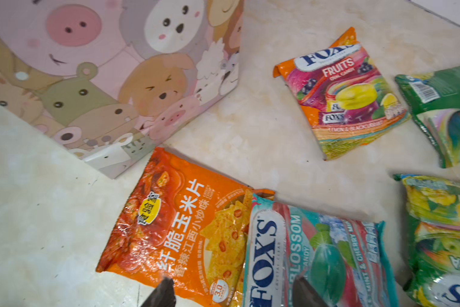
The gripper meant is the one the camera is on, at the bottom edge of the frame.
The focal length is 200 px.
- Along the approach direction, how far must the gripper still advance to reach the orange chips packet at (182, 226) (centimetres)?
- About 10.4 cm.
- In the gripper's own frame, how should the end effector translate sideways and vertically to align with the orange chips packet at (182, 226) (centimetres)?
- 5.4 cm left, then 5.2 cm down.
